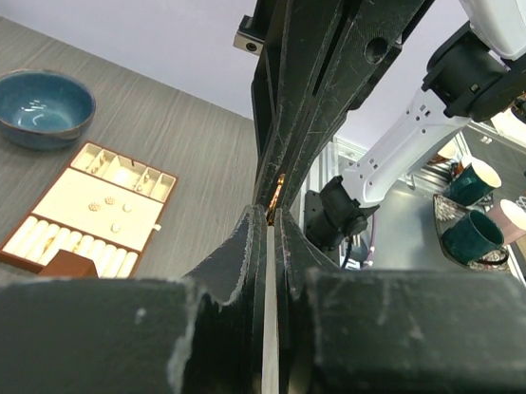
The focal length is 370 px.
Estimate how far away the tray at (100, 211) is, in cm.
49.1
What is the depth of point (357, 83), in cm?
14.6
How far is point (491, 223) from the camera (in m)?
0.786
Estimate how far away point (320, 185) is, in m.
0.790
